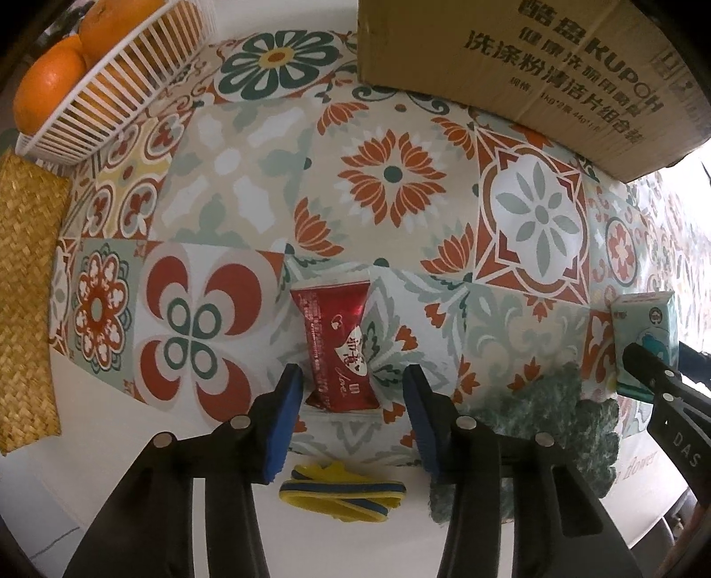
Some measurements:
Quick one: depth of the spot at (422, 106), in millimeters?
131 millimeters.

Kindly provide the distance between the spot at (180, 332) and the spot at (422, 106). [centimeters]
19 centimeters.

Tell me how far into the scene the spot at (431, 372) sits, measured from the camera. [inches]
5 inches.

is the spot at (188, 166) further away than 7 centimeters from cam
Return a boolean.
True

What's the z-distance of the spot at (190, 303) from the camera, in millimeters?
128 millimeters.

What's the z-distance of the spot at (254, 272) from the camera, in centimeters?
13 centimeters.

